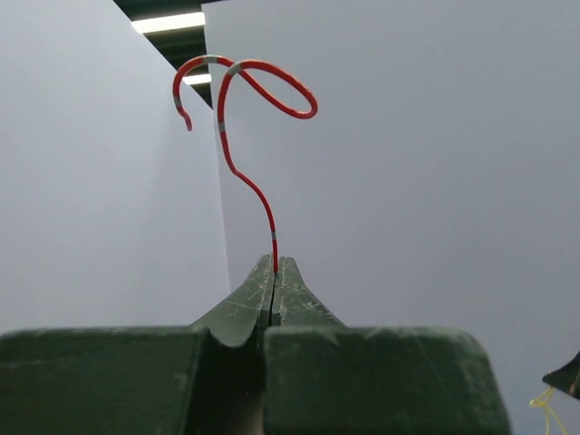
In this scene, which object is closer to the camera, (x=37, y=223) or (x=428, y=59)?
(x=37, y=223)

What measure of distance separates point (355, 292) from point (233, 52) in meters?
0.638

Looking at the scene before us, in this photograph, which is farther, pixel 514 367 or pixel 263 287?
pixel 514 367

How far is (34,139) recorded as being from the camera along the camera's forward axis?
1.084ft

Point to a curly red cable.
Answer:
(246,178)

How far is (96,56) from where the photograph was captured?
0.451 meters

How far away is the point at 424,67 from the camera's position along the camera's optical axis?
792mm

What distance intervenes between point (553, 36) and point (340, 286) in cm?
71.7

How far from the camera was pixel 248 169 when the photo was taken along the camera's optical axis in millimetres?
863

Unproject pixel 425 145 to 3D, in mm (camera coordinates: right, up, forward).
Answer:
(303, 176, 805)

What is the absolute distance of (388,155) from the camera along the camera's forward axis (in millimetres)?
817

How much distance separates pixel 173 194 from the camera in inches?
24.36

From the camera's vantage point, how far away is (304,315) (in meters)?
0.083

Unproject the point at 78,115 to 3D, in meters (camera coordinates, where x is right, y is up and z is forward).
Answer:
(-0.242, 0.121, 0.396)

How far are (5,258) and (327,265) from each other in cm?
64.2

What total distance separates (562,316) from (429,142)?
1.616ft

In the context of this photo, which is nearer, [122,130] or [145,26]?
[122,130]

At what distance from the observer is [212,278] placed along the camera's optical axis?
753 mm
